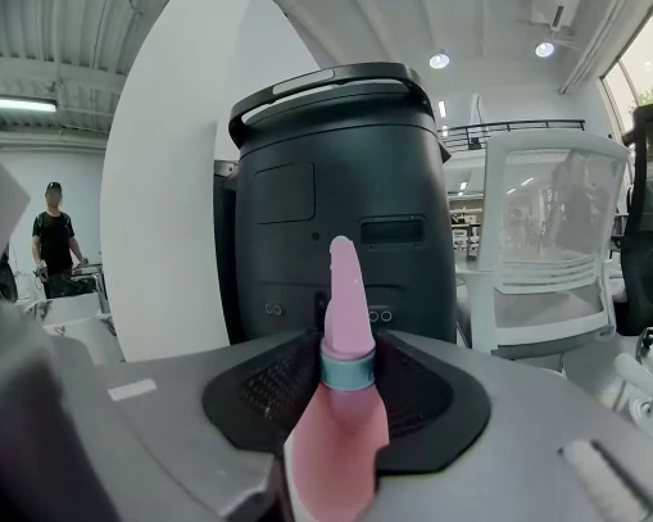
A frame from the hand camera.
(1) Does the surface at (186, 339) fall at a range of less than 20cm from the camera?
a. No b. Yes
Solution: a.
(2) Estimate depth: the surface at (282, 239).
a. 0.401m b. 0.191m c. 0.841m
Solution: a.
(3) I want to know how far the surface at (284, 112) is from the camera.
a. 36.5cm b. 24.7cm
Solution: a.
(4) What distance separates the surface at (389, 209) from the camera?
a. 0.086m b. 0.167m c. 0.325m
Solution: c.
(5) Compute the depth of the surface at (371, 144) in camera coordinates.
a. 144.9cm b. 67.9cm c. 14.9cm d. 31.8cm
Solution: d.
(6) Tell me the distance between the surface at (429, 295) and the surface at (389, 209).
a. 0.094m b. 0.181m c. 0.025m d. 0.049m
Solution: b.
